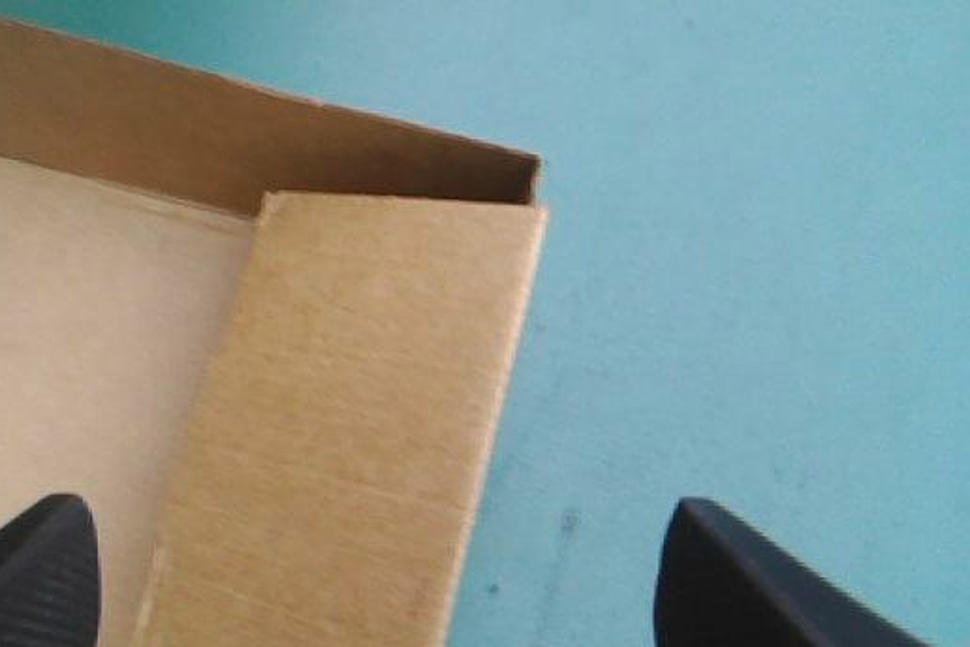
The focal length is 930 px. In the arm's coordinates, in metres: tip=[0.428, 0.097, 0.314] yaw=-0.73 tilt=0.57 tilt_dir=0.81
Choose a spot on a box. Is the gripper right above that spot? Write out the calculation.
Box: at (36, 290)
Spot straight below the gripper: (356, 539)
Error right in the image ≈ -0.121 m
Error up in the image ≈ 0.085 m
Image right, in the arm's axes = (cos(yaw), sin(yaw)) = (cos(-0.73), sin(-0.73)) = (0.745, -0.667)
Image up, in the arm's axes = (-sin(yaw), cos(yaw)) = (0.667, 0.745)
Move = error right * image right + error up * image up = -0.121 * (0.745, -0.667) + 0.085 * (0.667, 0.745) = (-0.033, 0.144) m
New position = tip + move = (0.428, 0.097) + (-0.033, 0.144) = (0.395, 0.241) m
Length of the move = sqrt((-0.033)^2 + 0.144^2) = 0.148 m
Lined up (within 0.02 m)? 0.148 >= 0.02, so no
